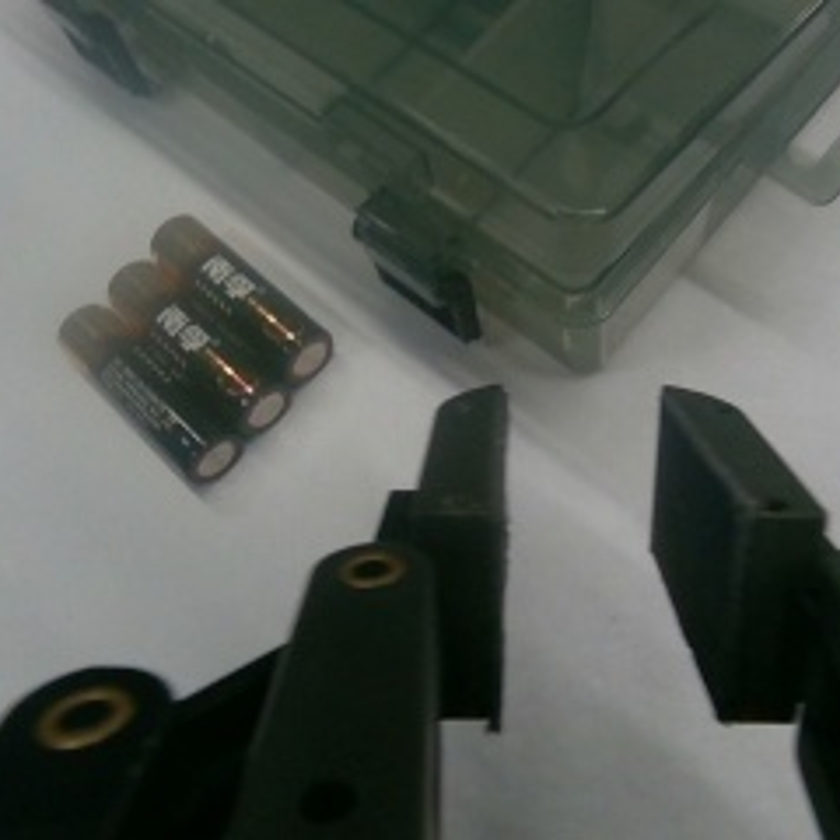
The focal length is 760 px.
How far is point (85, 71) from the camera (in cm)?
21.3
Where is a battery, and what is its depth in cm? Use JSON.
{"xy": [183, 428], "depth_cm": 15.8}
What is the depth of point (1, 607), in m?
0.164
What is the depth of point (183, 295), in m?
0.170
